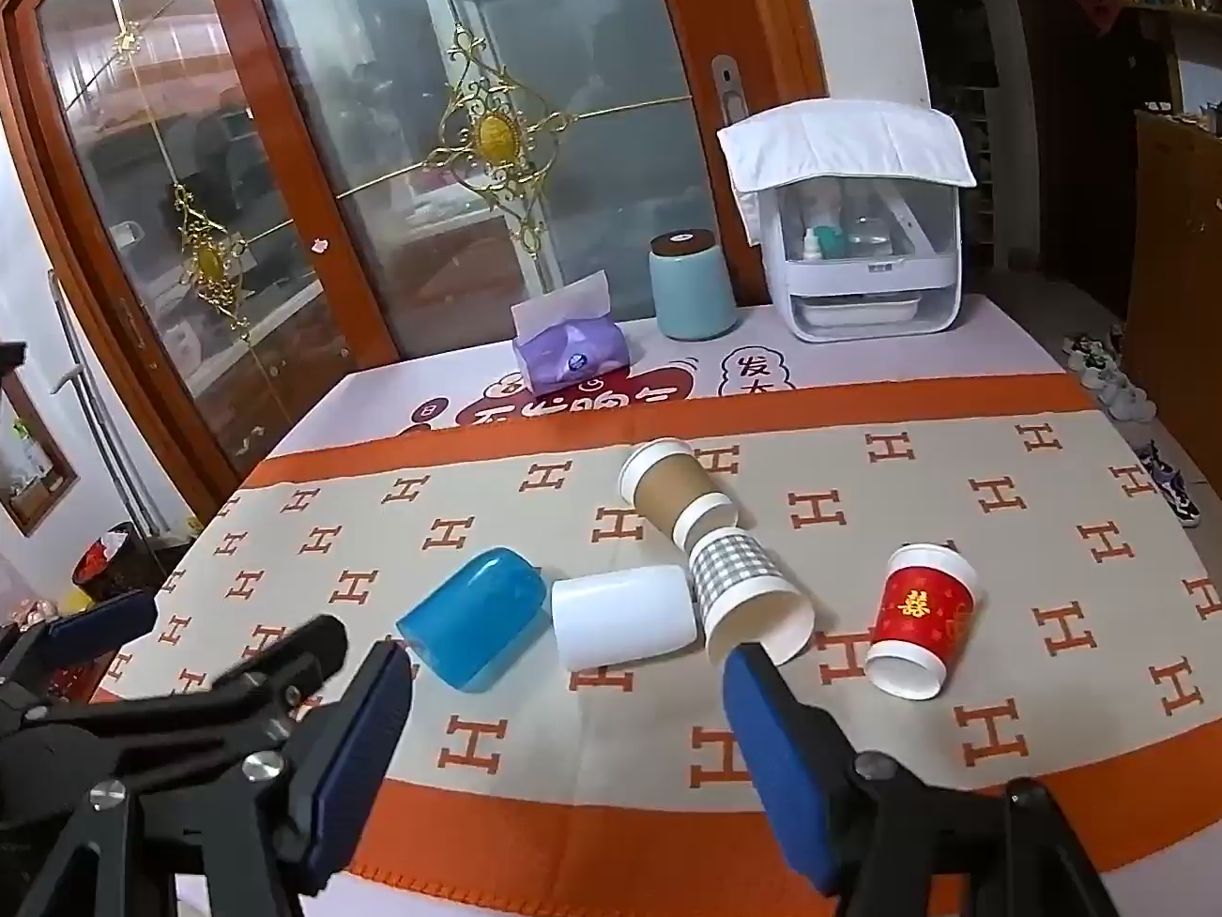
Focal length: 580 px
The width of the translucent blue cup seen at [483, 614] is 10.9 centimeters.
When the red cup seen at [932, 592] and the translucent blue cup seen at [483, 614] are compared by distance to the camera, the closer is the red cup.
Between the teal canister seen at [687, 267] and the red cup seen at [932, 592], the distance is 52.8 centimeters.
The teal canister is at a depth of 67.6 centimeters.
